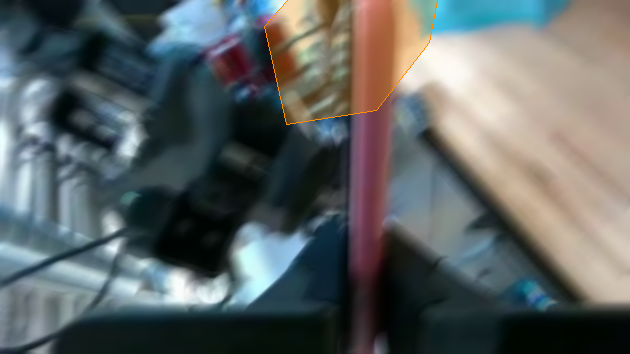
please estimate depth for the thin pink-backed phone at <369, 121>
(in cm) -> Approximately 7.0 cm.
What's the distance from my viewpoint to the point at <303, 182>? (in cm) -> Approximately 18.7 cm.
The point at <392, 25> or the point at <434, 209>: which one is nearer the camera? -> The point at <392, 25>.
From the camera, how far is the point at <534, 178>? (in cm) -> Approximately 36.6 cm.
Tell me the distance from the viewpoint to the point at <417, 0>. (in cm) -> Approximately 37.4 cm.
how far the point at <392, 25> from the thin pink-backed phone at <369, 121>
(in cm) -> Approximately 1.9 cm.
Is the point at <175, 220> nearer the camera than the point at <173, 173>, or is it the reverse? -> The point at <173, 173>.
